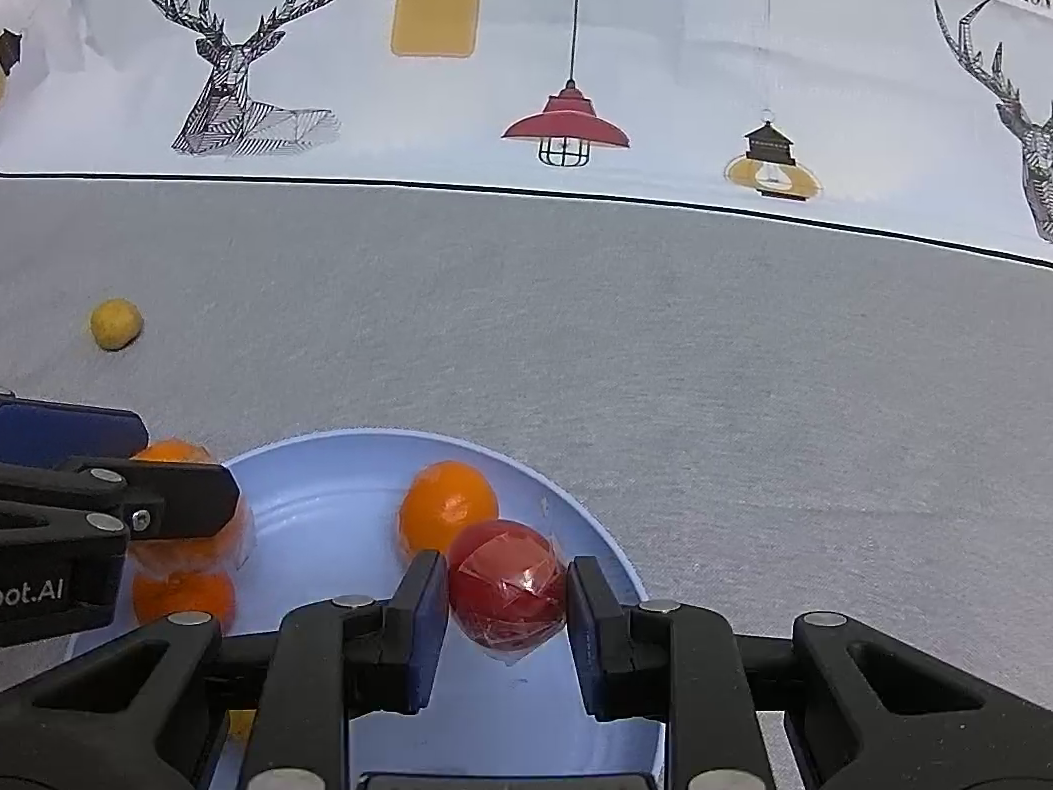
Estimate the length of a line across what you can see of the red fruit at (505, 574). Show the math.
True size ≈ 2.6 cm
Endpoints: (505, 520), (505, 650)
Size in the image = 650 − 520 = 130 px
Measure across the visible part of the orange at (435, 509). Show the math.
True size ≈ 3.7 cm
Endpoints: (398, 535), (484, 477)
Size in the image = √((484 − 398)² + (535 − 477)²) = 104 px
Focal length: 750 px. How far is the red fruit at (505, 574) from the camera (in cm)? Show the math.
Distance from the camera = focal length × true size / size in the image = 750 × 2.6 / 130 = 15.0 cm
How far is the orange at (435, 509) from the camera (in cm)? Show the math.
Distance from the camera = focal length × true size / size in the image = 750 × 3.7 / 104 = 26.7 cm
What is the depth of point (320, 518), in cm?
27.9
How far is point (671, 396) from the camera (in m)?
0.330
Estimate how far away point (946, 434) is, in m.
0.313
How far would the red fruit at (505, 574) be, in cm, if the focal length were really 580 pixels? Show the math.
Distance from the camera = focal length × true size / size in the image = 580 × 2.6 / 130 = 11.6 cm
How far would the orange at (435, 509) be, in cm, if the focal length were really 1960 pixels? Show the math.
Distance from the camera = focal length × true size / size in the image = 1960 × 3.7 / 104 = 69.7 cm
